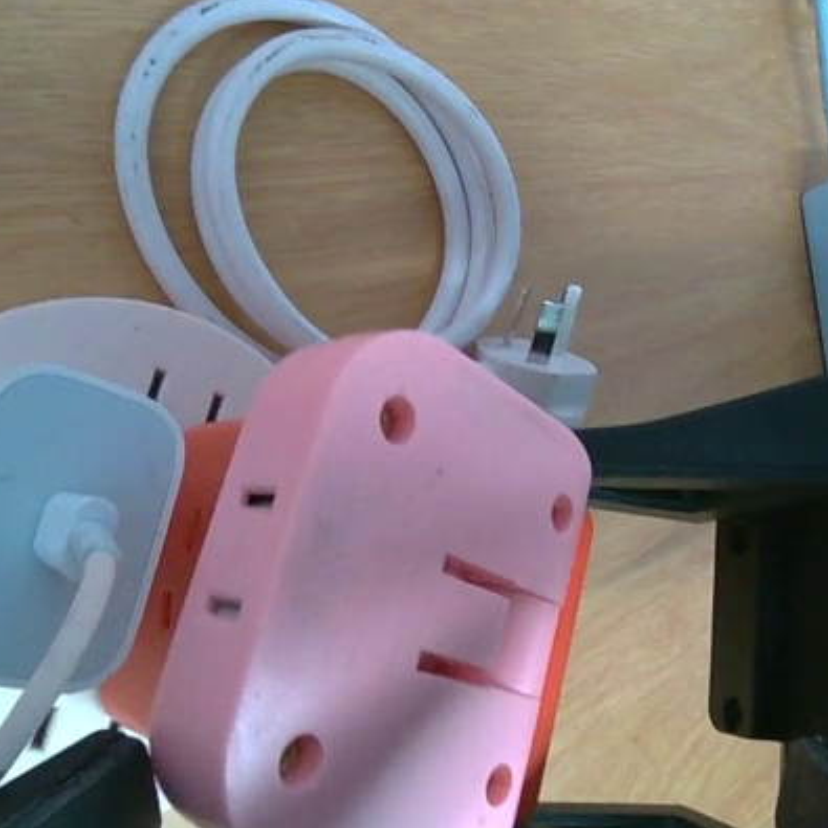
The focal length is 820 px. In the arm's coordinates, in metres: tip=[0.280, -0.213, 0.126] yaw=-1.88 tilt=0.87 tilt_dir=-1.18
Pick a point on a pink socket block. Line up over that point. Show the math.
Pink socket block: pixel (346, 709)
Spot straight below the gripper: (419, 762)
Gap right in the image ≈ -0.012 m
Gap up in the image ≈ 0.008 m
Image right, in the arm's axes = (cos(yaw), sin(yaw)) = (cos(-1.88), sin(-1.88)) = (-0.304, -0.953)
Image up, in the arm's axes = (-sin(yaw), cos(yaw)) = (0.953, -0.304)
Move = gap right * image right + gap up * image up = -0.012 * (-0.304, -0.953) + 0.008 * (0.953, -0.304) = (0.011, 0.009) m
New position = tip + move = (0.280, -0.213) + (0.011, 0.009) = (0.291, -0.204) m
Length of the move = sqrt(0.011^2 + 0.009^2) = 0.014 m
Lined up before moving (within 0.02 m)? 0.014 < 0.02, so yes
